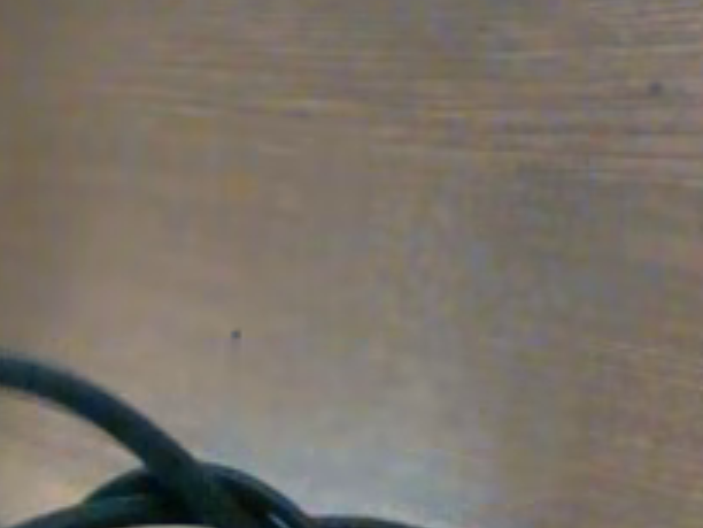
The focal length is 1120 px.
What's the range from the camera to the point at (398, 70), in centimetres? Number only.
44.4
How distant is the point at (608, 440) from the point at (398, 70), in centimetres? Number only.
16.0
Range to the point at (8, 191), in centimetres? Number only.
59.6
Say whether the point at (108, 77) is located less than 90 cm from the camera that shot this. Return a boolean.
true
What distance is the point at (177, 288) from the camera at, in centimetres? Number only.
50.5
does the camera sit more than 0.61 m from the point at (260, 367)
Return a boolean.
false
